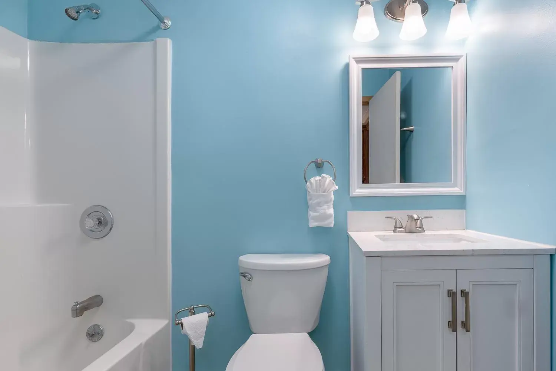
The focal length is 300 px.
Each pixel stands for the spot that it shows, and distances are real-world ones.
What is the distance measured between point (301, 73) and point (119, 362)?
1481 mm

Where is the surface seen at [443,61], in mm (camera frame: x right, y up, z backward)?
(848, 636, -1525)

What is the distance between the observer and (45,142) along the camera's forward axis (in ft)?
5.13

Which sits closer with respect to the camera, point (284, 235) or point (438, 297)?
point (438, 297)

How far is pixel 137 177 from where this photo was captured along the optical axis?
1.54 meters

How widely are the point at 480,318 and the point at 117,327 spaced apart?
5.29 feet

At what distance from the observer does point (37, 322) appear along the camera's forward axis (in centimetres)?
140

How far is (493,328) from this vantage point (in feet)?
3.52

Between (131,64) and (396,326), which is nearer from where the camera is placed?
(396,326)

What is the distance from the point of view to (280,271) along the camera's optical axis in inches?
52.8

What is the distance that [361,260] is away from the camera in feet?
3.92

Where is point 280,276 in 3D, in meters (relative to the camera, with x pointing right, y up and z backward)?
(0.01, -0.41, -1.34)

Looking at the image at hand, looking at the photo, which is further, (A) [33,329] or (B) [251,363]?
(A) [33,329]

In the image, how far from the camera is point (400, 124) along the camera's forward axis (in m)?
1.54

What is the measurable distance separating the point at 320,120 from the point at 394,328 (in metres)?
0.99

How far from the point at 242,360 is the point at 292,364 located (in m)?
0.19

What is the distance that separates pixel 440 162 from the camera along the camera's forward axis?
154 centimetres

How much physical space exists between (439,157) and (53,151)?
201 cm

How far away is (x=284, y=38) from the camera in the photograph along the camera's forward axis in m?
1.54

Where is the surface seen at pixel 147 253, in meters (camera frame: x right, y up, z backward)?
(-0.67, -0.35, -1.53)

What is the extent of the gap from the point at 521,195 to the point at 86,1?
2.28 meters
